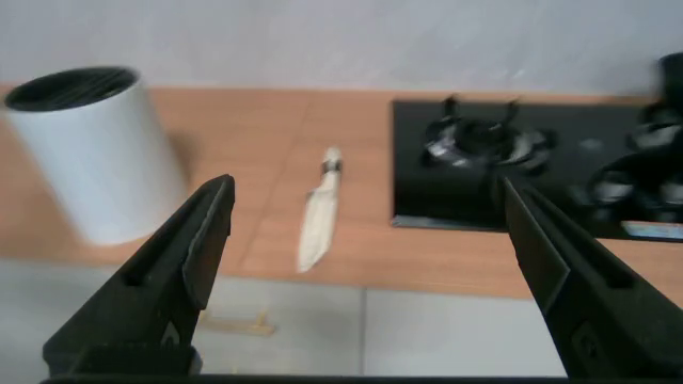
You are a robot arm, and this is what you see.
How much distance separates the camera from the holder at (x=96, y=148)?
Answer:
about 40.0 cm
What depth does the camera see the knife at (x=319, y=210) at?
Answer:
about 49.2 cm
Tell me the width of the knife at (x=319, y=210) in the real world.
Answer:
about 4.4 cm
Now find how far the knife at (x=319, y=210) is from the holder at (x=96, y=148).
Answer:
about 27.9 cm
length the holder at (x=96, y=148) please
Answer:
about 23.1 cm
